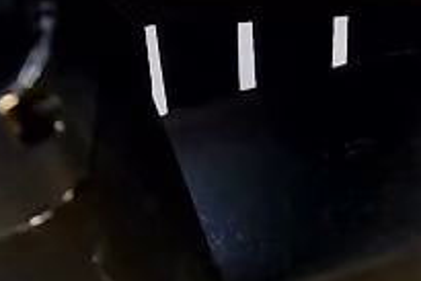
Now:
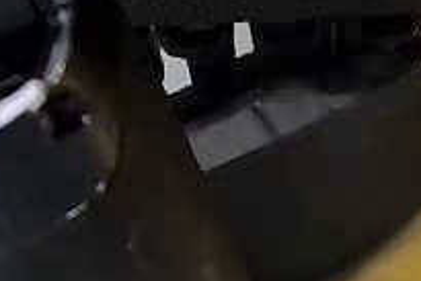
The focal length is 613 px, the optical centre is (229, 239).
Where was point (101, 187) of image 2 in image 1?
on the gripper
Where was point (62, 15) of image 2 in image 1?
on the gripper
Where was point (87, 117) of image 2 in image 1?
on the gripper
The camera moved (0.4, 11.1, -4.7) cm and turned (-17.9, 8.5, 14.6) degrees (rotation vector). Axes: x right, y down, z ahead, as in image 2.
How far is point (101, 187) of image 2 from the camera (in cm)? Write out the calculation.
Same point in image 1: it moves with the camera, so can't triangulate
Depth by eye ≈ 5.2 cm
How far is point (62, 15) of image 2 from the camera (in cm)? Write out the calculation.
Same point in image 1: it moves with the camera, so can't triangulate
Depth by eye ≈ 5.0 cm
